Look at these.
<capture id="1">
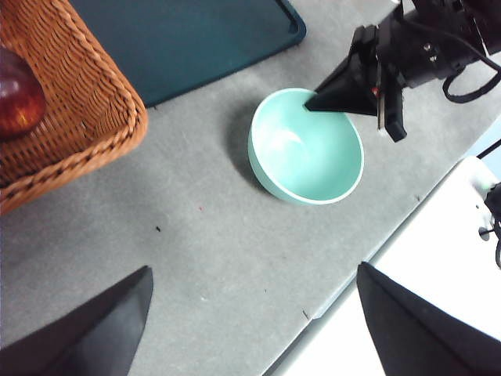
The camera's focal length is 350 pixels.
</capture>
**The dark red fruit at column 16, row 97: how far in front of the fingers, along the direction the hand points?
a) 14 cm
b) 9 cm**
a

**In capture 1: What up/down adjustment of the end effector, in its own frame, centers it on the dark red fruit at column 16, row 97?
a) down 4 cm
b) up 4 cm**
b

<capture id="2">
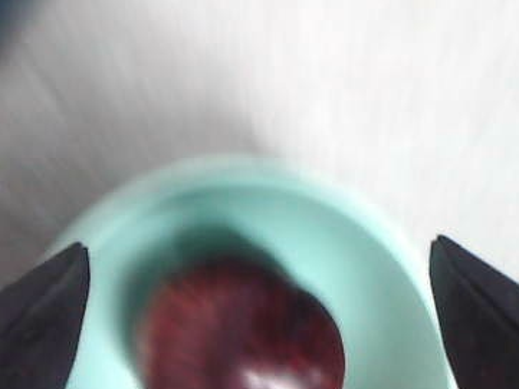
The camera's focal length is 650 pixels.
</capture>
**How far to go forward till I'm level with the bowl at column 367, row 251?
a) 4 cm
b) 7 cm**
b

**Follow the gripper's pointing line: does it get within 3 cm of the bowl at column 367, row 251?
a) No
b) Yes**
a

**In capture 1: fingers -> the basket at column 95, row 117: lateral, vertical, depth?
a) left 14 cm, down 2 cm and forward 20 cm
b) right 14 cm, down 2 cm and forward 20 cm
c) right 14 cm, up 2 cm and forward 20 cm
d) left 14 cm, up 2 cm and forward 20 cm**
d

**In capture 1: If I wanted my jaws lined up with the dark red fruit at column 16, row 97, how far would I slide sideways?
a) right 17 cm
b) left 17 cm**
b

